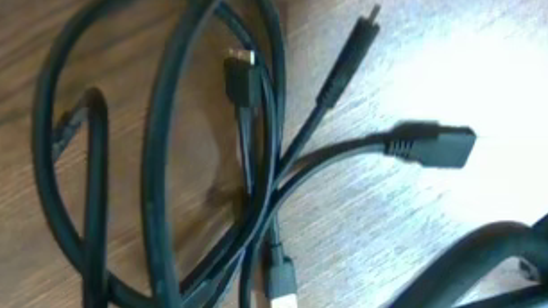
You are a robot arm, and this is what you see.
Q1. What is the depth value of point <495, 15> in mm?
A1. 318 mm

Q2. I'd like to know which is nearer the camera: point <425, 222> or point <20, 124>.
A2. point <20, 124>

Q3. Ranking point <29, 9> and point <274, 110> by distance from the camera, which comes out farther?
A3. point <274, 110>

